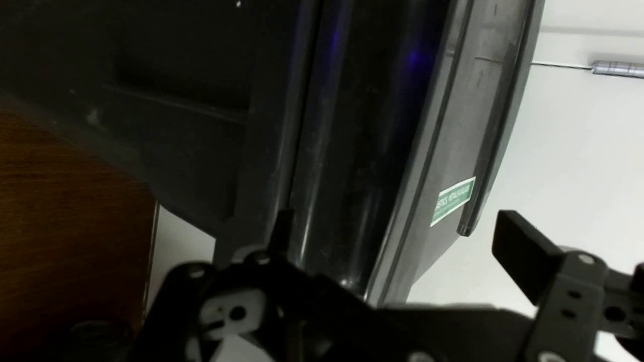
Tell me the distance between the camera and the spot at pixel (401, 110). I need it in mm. Close to 194 millimetres.
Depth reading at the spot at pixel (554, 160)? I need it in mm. Roughly 611 millimetres from the viewpoint.
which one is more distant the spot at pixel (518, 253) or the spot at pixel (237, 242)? The spot at pixel (237, 242) is further away.
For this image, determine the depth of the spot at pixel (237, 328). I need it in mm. 116 millimetres from the camera.
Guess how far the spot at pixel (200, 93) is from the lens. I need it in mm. Approximately 257 millimetres.
